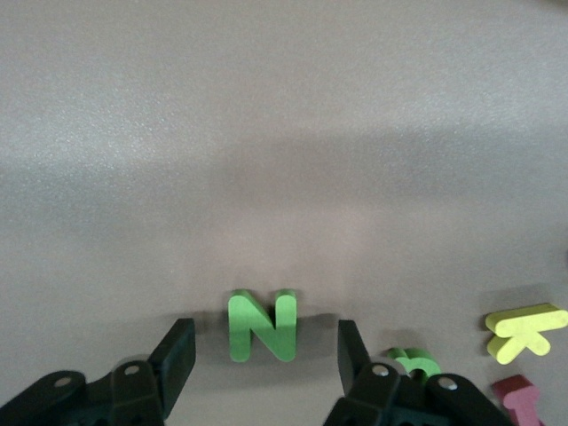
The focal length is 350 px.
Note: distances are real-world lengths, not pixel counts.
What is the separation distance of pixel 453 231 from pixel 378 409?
9.3 centimetres

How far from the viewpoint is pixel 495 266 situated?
0.155 m

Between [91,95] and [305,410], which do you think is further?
[305,410]

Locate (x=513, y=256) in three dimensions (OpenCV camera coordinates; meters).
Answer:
(0.103, 0.018, 0.155)

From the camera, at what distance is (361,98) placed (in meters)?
0.141

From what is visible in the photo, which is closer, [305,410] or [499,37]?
[499,37]

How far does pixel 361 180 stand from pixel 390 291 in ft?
0.172

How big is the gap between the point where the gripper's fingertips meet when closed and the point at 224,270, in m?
0.044

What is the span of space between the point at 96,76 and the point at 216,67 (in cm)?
4.9

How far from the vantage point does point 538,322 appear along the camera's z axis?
0.152 m

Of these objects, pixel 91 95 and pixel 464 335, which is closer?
pixel 91 95

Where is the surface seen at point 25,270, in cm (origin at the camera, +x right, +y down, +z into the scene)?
(-11.6, 2.4, 15.1)

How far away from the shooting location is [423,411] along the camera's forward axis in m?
0.101

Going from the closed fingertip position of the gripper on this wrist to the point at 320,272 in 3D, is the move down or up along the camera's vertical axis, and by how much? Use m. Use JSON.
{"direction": "up", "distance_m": 0.037}

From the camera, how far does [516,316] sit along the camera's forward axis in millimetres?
153

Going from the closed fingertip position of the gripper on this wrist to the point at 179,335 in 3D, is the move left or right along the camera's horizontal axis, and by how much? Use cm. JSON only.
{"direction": "left", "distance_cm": 3.3}

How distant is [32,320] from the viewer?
6.10 inches

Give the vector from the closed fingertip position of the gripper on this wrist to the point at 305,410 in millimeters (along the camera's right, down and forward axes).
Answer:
(19, 32, 1)

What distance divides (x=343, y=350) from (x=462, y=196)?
0.083 m

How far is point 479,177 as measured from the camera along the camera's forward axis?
14.8 centimetres

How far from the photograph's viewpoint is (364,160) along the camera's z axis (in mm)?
146

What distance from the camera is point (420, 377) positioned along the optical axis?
0.160 metres

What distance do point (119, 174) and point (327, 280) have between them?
101 mm

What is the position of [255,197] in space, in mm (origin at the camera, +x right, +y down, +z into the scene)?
(-14, -8, 147)

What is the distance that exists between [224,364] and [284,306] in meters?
0.043
